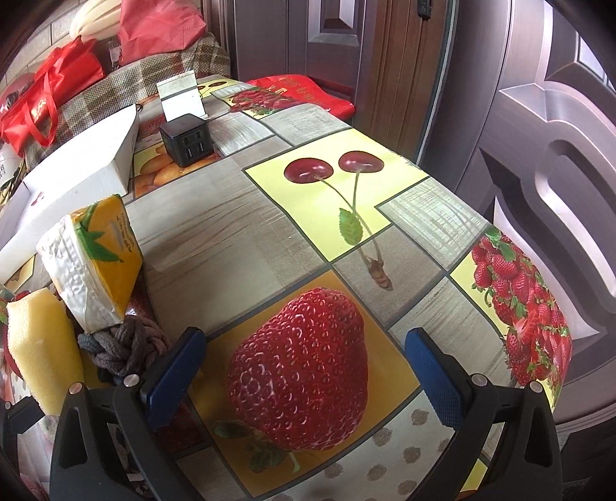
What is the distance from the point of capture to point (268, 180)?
0.590 feet

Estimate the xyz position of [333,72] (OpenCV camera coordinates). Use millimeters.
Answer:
(72, -499, 481)

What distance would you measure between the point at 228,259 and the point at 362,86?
534mm

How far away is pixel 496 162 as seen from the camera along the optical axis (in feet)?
0.908

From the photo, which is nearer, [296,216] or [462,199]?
[296,216]

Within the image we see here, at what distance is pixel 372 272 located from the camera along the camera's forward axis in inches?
5.15

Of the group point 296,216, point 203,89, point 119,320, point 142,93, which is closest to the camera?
point 119,320

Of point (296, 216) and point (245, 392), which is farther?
point (296, 216)

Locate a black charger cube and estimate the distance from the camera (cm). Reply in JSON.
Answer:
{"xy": [187, 143], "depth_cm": 18.5}

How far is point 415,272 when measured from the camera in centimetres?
12.9

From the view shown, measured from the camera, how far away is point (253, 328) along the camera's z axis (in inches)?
4.47

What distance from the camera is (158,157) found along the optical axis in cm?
21.8

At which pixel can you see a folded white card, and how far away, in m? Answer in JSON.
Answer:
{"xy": [181, 96], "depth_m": 0.238}

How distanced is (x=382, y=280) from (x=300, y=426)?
87 millimetres

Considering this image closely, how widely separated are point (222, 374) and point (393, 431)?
0.086 meters

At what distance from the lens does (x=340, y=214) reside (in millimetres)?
155

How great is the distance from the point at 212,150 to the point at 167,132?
0.054 m

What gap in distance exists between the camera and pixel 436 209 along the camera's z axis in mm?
155

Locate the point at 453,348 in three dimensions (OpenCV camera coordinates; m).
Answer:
(0.078, 0.047, 0.102)
